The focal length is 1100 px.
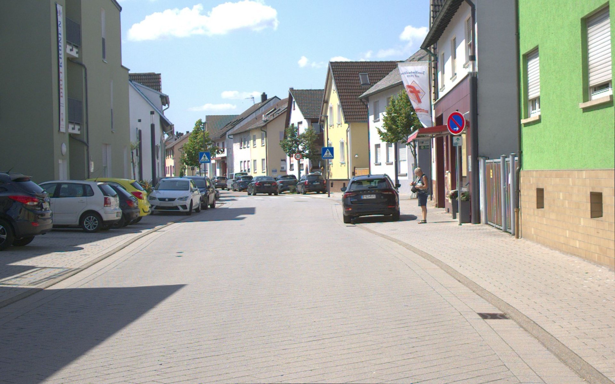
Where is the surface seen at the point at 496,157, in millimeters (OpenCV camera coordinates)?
(5097, -797, 29196)

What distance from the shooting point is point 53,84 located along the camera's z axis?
39.2 m

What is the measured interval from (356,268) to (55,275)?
4.98m

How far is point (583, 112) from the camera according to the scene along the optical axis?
17637 mm

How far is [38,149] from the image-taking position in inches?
1548

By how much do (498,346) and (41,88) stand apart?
31.8m

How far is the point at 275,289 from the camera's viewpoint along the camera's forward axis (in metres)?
14.9

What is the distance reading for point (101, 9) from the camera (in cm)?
4586

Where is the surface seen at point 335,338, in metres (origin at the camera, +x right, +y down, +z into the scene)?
(0.29, 1.42, 10.41)

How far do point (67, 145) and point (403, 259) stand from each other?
22533 millimetres

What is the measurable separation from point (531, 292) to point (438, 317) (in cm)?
234

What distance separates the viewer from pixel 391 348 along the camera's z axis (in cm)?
988

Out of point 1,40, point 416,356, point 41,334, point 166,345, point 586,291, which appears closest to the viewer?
point 416,356

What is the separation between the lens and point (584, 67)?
1754 cm

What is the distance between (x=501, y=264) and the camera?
1802cm

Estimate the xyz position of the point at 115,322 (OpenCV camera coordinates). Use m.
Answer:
(-2.08, 1.46, 11.98)

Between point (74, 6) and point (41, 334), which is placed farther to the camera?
point (74, 6)

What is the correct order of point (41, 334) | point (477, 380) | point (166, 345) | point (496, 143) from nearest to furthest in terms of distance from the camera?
point (477, 380) → point (166, 345) → point (41, 334) → point (496, 143)

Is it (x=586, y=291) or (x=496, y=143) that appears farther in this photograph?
(x=496, y=143)

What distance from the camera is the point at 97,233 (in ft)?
99.6

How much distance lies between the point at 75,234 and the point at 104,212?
3.70 ft

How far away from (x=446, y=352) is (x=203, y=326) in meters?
2.87

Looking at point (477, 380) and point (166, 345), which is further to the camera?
point (166, 345)
